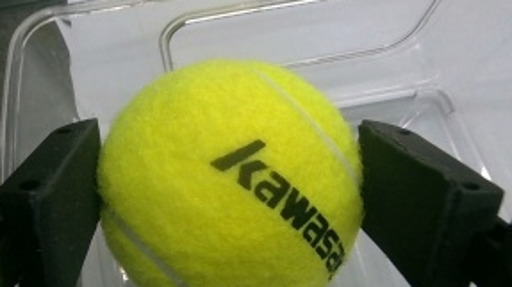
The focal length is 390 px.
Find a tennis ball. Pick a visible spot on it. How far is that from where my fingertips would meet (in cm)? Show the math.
Where the fingertips would meet: at (220, 163), depth ≈ 10.8 cm
Tennis ball: at (231, 159), depth ≈ 6.7 cm
Forward = object depth - fingertip depth = 6.7 - 10.8 = -4.1 cm
Right of the fingertips ≈ 0.0 cm
Down from the fingertips ≈ 0.1 cm
Distance = √(forward² + right² + down²) = √((-4.1)² + 0.0² + 0.1²) = 4.1 cm
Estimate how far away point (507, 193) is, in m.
0.152
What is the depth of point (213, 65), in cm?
8.1
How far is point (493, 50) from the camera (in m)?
0.177
